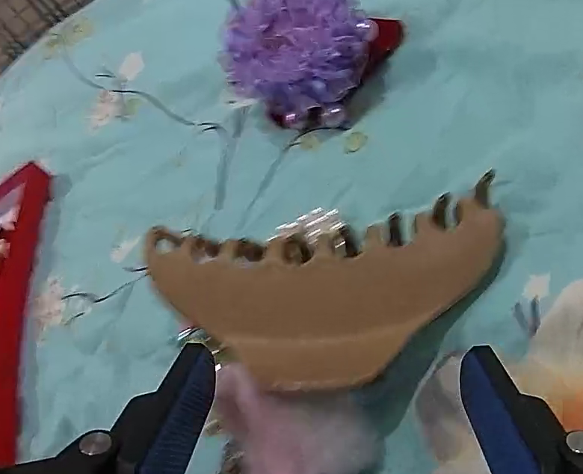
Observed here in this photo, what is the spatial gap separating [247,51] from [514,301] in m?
0.164

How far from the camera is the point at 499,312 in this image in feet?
0.410

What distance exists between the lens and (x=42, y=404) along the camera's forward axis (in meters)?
0.263

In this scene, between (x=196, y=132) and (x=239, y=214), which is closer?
(x=239, y=214)

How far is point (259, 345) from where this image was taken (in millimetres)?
128

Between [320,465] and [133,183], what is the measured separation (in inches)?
10.00

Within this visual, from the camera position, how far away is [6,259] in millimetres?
309

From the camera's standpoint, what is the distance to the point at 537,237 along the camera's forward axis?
5.11 inches

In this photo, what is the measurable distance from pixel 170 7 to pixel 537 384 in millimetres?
398

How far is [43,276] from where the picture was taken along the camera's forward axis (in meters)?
0.322

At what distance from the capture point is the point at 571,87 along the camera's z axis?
14.5 centimetres

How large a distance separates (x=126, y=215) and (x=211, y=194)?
86 mm

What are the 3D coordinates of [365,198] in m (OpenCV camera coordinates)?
(0.029, -0.015, 0.180)

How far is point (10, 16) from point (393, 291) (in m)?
0.568

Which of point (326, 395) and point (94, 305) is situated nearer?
point (326, 395)

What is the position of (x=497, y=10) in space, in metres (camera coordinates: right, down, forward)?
(0.093, -0.105, 0.179)

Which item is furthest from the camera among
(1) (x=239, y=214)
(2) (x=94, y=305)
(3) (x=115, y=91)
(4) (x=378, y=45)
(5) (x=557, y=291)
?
(3) (x=115, y=91)

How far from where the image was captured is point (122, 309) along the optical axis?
0.853 ft

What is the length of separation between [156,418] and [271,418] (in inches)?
1.58

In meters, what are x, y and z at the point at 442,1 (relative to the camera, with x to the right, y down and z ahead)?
(0.073, -0.117, 0.199)

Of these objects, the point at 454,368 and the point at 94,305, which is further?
the point at 94,305

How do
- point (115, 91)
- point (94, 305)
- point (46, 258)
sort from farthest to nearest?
1. point (115, 91)
2. point (46, 258)
3. point (94, 305)

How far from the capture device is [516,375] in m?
0.114
